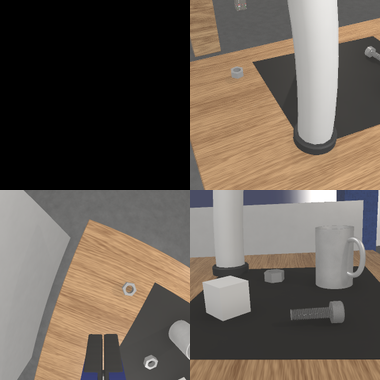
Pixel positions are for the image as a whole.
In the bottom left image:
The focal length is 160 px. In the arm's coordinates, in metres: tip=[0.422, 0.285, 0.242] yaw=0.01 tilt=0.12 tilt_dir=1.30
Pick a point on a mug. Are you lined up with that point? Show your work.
Mug: pixel (186, 336)
Going straight down, the gripper lands at: (98, 286)
Gap right in the picture: about 0.220 m
Gap up in the picture: about -0.114 m
Picture right, in the arm's axes = (cos(yaw), sin(yaw)) = (cos(0.01), sin(0.01)) = (1.000, 0.010)
Picture up, in the arm's axes = (-sin(yaw), cos(yaw)) = (-0.010, 1.000)
Move = gap right * picture right + gap up * picture up = 0.220 * (1.000, 0.010) + (-0.114) * (-0.010, 1.000) = (0.221, -0.112) m
Target = tip + move = (0.422, 0.285) + (0.221, -0.112) = (0.643, 0.173) m
Length of the move = sqrt(0.221^2 + (-0.112)^2) = 0.248 m
Lined up (within 0.02 m)? 0.248 >= 0.02, so no
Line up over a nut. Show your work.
Nut: pixel (132, 291)
Going straight down, the gripper lands at: (98, 286)
Gap right in the picture: about 0.086 m
Gap up in the picture: about -0.014 m
Picture right, in the arm's axes = (cos(yaw), sin(yaw)) = (cos(0.01), sin(0.01)) = (1.000, 0.010)
Picture up, in the arm's axes = (-sin(yaw), cos(yaw)) = (-0.010, 1.000)
Move = gap right * picture right + gap up * picture up = 0.086 * (1.000, 0.010) + (-0.014) * (-0.010, 1.000) = (0.086, -0.013) m
Target = tip + move = (0.422, 0.285) + (0.086, -0.013) = (0.508, 0.272) m
Length of the move = sqrt(0.086^2 + (-0.013)^2) = 0.087 m
Lined up before the move (within 0.02 m)? 0.087 >= 0.02, so no
